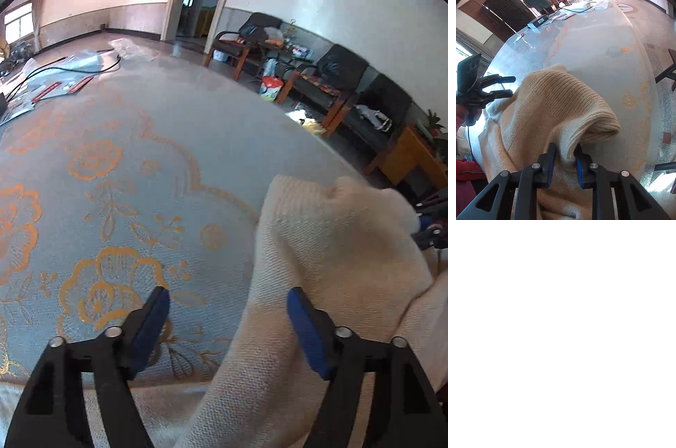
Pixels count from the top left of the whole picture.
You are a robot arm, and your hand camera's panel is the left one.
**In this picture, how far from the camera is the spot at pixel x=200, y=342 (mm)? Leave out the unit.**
140

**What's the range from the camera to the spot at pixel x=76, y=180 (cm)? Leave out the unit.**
18.7

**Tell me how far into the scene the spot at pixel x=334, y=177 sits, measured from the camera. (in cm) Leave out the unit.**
28.7

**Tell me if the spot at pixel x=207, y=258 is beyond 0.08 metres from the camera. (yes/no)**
yes

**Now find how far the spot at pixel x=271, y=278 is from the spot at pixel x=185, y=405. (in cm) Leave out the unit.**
10.4

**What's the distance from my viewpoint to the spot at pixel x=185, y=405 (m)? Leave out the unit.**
0.095

